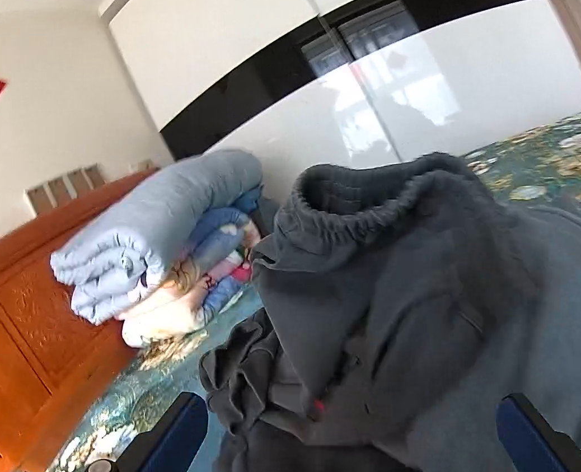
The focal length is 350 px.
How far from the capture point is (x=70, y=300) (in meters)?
0.906

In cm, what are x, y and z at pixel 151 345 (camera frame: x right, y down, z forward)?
(-44.6, 32.0, 97.9)

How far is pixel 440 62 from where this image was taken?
1.261m

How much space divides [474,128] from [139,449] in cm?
157.9

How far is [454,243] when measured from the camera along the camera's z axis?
0.189m

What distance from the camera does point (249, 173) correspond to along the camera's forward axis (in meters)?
1.247

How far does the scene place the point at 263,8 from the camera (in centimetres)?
140.9

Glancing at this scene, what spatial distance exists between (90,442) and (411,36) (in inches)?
70.02

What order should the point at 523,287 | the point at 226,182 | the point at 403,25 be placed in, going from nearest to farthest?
the point at 523,287 < the point at 226,182 < the point at 403,25

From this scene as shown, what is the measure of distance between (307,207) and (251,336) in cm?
17.4

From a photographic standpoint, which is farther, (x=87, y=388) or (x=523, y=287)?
(x=87, y=388)

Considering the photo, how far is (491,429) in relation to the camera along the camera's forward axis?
0.422 ft

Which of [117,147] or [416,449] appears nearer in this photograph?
[416,449]

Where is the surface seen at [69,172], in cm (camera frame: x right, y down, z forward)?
(-98.2, -32.1, 127.4)

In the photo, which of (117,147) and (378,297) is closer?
(378,297)

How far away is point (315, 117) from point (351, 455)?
1.492m

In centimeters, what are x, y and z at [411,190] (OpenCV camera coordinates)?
(7.2, -2.9, 19.9)

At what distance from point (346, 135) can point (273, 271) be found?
1.373 meters

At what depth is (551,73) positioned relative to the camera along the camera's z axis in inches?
42.45

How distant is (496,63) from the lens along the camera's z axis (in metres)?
1.168

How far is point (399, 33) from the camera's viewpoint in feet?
4.200

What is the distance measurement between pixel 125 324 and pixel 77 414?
0.335 meters

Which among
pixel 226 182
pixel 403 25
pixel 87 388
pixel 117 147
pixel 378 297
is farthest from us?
pixel 117 147
